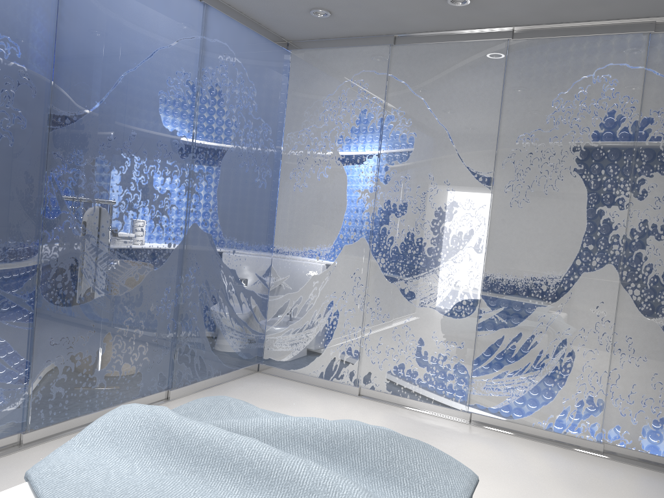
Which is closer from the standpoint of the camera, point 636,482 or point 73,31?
point 73,31

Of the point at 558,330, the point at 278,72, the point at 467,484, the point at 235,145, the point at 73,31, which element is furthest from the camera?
the point at 278,72

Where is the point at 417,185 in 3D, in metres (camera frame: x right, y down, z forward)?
(0.63, -0.47, 4.22)

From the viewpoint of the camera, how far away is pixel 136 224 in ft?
11.5

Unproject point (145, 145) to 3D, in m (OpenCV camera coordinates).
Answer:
(-1.14, -0.63, 3.51)

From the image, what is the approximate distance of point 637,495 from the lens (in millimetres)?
3125

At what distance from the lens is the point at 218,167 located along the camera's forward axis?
4099 mm

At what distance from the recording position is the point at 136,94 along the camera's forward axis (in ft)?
11.2

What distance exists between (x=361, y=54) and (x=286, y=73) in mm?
689

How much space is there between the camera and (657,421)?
3566mm

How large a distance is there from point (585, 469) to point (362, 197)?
235 cm

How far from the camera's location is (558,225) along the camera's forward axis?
3806mm

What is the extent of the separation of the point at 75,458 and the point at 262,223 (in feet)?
9.58

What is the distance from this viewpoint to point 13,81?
109 inches

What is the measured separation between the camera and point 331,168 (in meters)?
4.52

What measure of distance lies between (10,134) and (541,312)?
3.30 m

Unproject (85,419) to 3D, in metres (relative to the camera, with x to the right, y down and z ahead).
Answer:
(-1.43, 0.98, 3.32)

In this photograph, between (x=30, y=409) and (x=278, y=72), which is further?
(x=278, y=72)

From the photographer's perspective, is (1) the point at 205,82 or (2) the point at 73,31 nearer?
(2) the point at 73,31

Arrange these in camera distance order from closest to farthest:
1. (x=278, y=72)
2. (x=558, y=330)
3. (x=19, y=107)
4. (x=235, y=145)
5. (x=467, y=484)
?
(x=467, y=484), (x=19, y=107), (x=558, y=330), (x=235, y=145), (x=278, y=72)

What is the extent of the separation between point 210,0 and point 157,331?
2.22 metres

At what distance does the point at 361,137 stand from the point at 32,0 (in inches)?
92.7

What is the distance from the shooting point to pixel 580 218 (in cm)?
374
